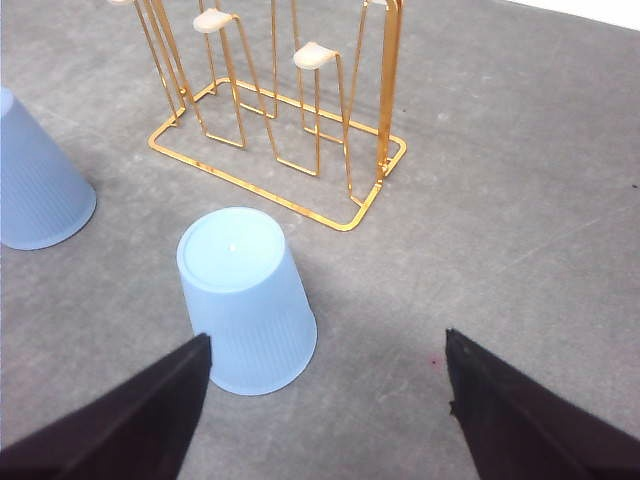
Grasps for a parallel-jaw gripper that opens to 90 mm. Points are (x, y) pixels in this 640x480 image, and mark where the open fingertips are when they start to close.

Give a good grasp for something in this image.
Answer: [[168, 313], [312, 270]]

